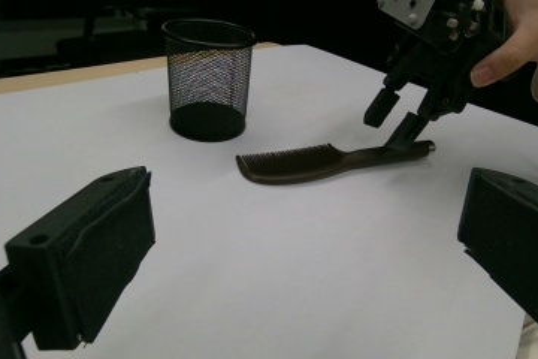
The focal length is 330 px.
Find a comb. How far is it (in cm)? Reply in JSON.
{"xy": [302, 165], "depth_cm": 31.3}
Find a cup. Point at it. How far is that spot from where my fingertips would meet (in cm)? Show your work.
Where the fingertips would meet: pixel (314, 185), depth ~ 11.2 cm
Cup: pixel (205, 100), depth ~ 30.7 cm
Forward = object depth - fingertip depth = 30.7 - 11.2 = 19.5 cm
Right of the fingertips ~ -8.5 cm
Down from the fingertips ~ -7.6 cm
Total distance = sqrt(forward**2 + right**2 + down**2) = sqrt(19.5**2 + (-8.5)**2 + (-7.6)**2) = 22.6 cm
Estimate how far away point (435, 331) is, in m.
0.200
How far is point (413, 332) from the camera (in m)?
0.197
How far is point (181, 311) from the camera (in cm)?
18.6
